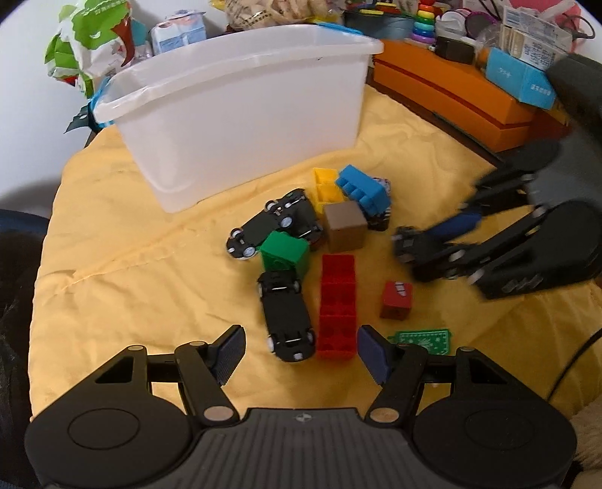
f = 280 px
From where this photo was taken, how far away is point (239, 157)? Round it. approx. 25 centimetres
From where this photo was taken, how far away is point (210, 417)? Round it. approx. 6 centimetres
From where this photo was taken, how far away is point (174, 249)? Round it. approx. 23 centimetres
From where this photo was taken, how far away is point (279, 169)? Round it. approx. 28 centimetres
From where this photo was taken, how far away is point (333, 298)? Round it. approx. 18 centimetres
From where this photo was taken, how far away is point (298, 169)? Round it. approx. 28 centimetres
